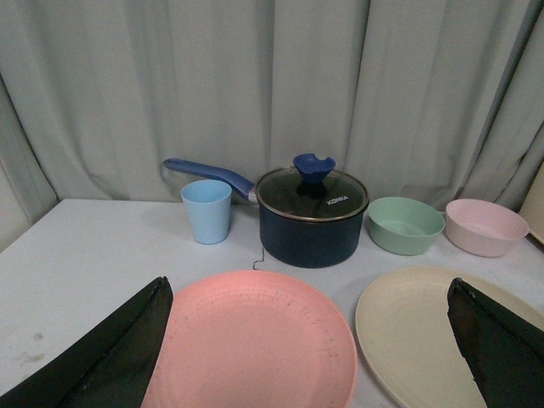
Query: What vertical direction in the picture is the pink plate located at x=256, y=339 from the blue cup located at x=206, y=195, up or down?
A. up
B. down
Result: B
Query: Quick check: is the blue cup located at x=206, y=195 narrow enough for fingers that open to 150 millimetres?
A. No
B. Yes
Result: B
